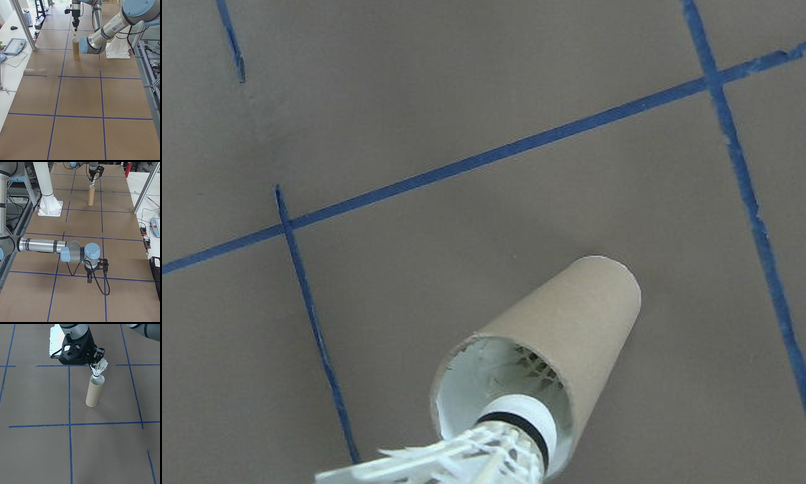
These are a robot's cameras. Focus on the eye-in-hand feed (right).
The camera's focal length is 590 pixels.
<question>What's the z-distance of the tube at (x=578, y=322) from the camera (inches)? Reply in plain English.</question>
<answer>Roughly 11.5 inches.</answer>
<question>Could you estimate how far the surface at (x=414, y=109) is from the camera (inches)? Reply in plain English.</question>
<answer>It's 19.8 inches away.</answer>
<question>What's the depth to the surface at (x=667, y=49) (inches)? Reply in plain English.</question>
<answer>Roughly 16.7 inches from the viewpoint.</answer>
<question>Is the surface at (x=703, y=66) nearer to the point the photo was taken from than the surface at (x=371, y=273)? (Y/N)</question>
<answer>Y.</answer>
